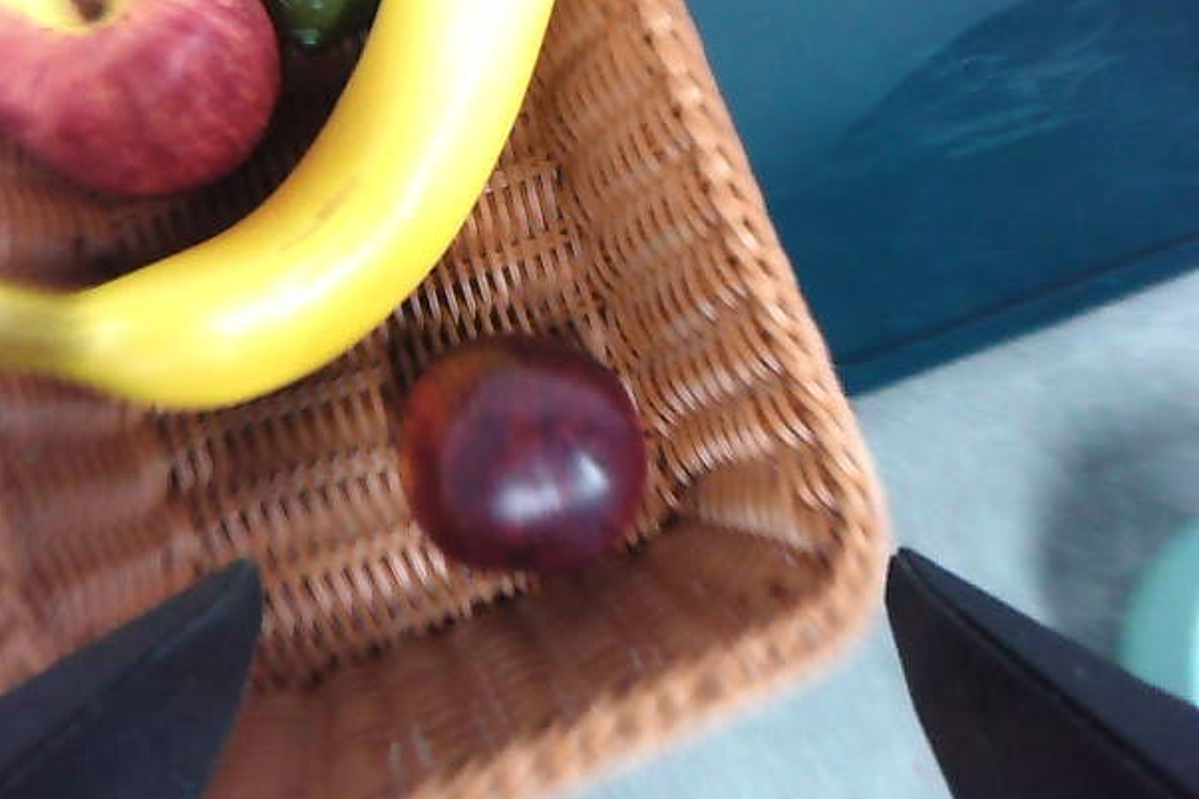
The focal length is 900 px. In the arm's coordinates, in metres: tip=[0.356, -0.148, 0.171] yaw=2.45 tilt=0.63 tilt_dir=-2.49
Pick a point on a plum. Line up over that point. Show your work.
Plum: pixel (519, 454)
Spot straight below the gripper: (521, 585)
Gap right in the picture ≈ -0.002 m
Gap up in the picture ≈ 0.029 m
Picture right, in the arm's axes = (cos(yaw), sin(yaw)) = (cos(2.45), sin(2.45)) = (-0.770, 0.638)
Picture up, in the arm's axes = (-sin(yaw), cos(yaw)) = (-0.638, -0.770)
Move = gap right × picture right + gap up × picture up = -0.002 × (-0.770, 0.638) + 0.029 × (-0.638, -0.770) = (-0.017, -0.024) m
Target = tip + move = (0.356, -0.148) + (-0.017, -0.024) = (0.339, -0.172) m
Length of the move = √((-0.017)² + (-0.024)²) = 0.029 m
Lined up already (within 0.02 m)? 0.029 ≥ 0.02, so no
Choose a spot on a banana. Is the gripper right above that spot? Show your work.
Banana: pixel (323, 225)
Spot straight below the gripper: (521, 585)
Gap right in the picture ≈ -0.049 m
Gap up in the picture ≈ 0.086 m
Picture right, in the arm's axes = (cos(yaw), sin(yaw)) = (cos(2.45), sin(2.45)) = (-0.770, 0.638)
Picture up, in the arm's axes = (-sin(yaw), cos(yaw)) = (-0.638, -0.770)
Move = gap right × picture right + gap up × picture up = -0.049 × (-0.770, 0.638) + 0.086 × (-0.638, -0.770) = (-0.017, -0.097) m
Target = tip + move = (0.356, -0.148) + (-0.017, -0.097) = (0.339, -0.245) m
Length of the move = √((-0.017)² + (-0.097)²) = 0.098 m
Lined up (within 0.02 m)? 0.098 ≥ 0.02, so no
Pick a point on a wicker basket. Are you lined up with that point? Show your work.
Wicker basket: pixel (762, 362)
Spot straight below the gripper: (521, 585)
Gap right in the picture ≈ 0.062 m
Gap up in the picture ≈ 0.055 m
Picture right, in the arm's axes = (cos(yaw), sin(yaw)) = (cos(2.45), sin(2.45)) = (-0.770, 0.638)
Picture up, in the arm's axes = (-sin(yaw), cos(yaw)) = (-0.638, -0.770)
Move = gap right × picture right + gap up × picture up = 0.062 × (-0.770, 0.638) + 0.055 × (-0.638, -0.770) = (-0.083, -0.003) m
Target = tip + move = (0.356, -0.148) + (-0.083, -0.003) = (0.273, -0.151) m
Length of the move = √((-0.083)² + (-0.003)²) = 0.083 m
Lined up (within 0.02 m)? 0.083 ≥ 0.02, so no
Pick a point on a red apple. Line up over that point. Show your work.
Red apple: pixel (106, 34)
Spot straight below the gripper: (521, 585)
Gap right in the picture ≈ -0.093 m
Gap up in the picture ≈ 0.117 m
Picture right, in the arm's axes = (cos(yaw), sin(yaw)) = (cos(2.45), sin(2.45)) = (-0.770, 0.638)
Picture up, in the arm's axes = (-sin(yaw), cos(yaw)) = (-0.638, -0.770)
Move = gap right × picture right + gap up × picture up = -0.093 × (-0.770, 0.638) + 0.117 × (-0.638, -0.770) = (-0.003, -0.149) m
Target = tip + move = (0.356, -0.148) + (-0.003, -0.149) = (0.353, -0.297) m
Length of the move = √((-0.003)² + (-0.149)²) = 0.149 m
Lined up already (within 0.02 m)? 0.149 ≥ 0.02, so no
